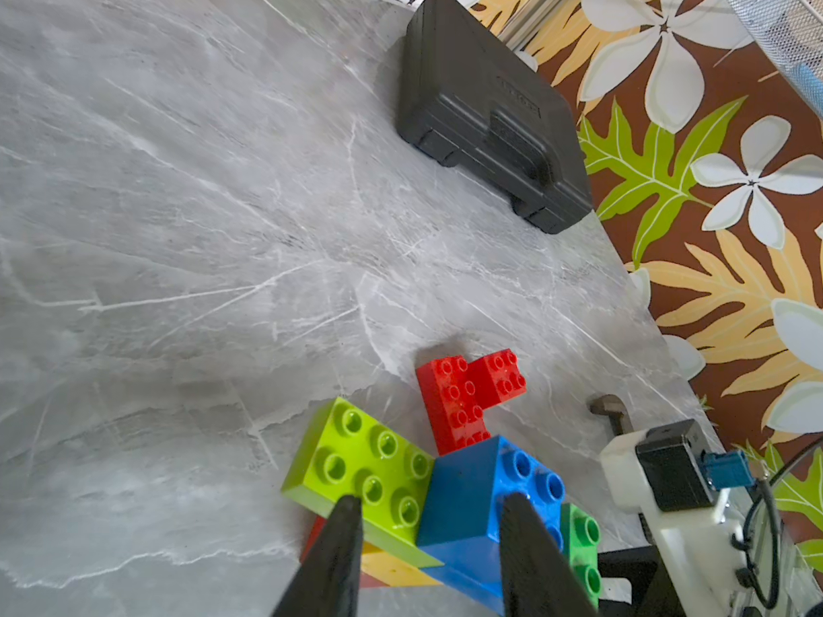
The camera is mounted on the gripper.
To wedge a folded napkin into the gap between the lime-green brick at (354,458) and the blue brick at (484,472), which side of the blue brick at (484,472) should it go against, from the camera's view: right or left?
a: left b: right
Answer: a: left
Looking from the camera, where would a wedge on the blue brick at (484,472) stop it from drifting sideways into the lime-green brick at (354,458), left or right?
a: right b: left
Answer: b: left
